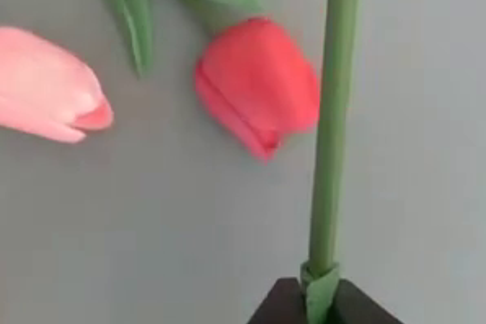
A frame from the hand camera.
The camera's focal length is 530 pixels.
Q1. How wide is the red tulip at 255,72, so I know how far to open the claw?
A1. Roughly 38 mm.

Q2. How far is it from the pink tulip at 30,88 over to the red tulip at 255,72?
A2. Approximately 74 mm.

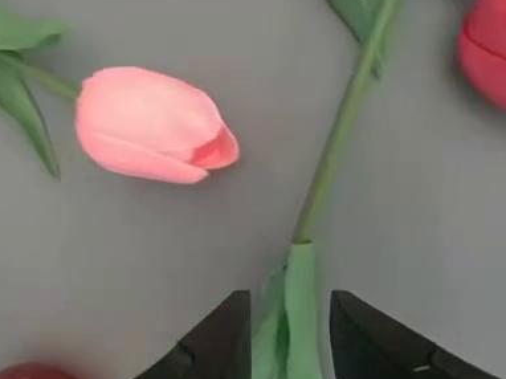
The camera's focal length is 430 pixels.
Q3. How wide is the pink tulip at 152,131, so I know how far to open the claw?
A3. Roughly 30 mm.

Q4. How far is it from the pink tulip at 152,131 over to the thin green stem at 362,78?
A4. Approximately 63 mm.

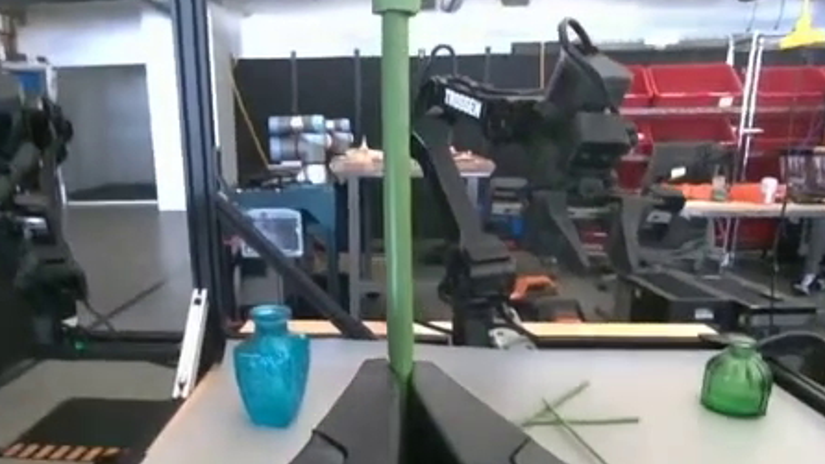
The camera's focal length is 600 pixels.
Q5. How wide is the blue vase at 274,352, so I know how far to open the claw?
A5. Roughly 77 mm.

